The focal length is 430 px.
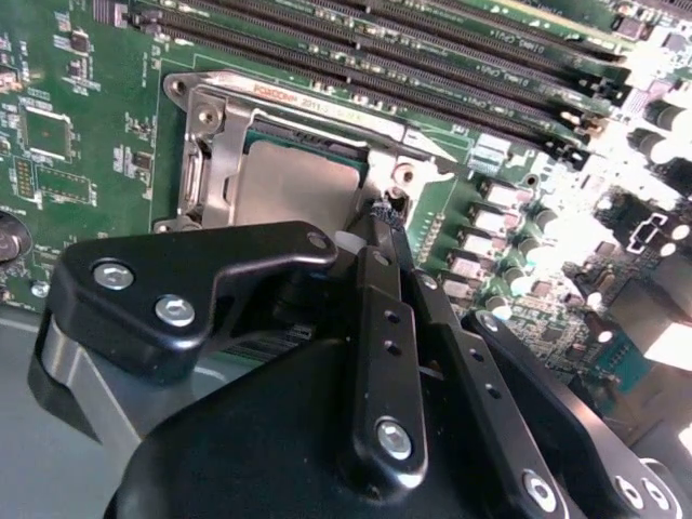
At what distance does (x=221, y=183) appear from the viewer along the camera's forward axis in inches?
5.92

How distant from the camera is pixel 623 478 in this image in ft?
0.27

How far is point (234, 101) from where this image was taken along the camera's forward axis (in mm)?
137

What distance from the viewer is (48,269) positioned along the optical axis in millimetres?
183

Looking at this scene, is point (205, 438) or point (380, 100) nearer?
point (205, 438)

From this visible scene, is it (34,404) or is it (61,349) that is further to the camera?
(34,404)

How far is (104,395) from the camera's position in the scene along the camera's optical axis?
0.07 metres

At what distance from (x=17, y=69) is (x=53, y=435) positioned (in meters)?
0.13

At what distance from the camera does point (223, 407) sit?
6.5 centimetres

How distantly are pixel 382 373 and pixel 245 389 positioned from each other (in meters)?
0.02

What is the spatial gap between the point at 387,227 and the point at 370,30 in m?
0.06

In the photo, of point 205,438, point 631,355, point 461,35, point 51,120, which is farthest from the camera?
point 631,355

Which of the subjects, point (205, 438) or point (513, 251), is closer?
point (205, 438)

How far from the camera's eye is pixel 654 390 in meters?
0.18

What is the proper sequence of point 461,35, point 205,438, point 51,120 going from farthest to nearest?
point 51,120, point 461,35, point 205,438

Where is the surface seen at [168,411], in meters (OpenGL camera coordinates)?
(-0.028, -0.025, -0.068)

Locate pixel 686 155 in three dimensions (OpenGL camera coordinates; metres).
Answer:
(0.117, 0.035, -0.145)

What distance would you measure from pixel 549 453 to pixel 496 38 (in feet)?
0.38

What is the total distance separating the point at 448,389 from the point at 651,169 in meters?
0.12

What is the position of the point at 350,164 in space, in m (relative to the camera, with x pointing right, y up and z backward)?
(0.002, 0.032, -0.147)

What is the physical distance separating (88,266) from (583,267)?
0.558 ft

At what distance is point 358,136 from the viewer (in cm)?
14.5

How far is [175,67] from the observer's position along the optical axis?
0.454ft
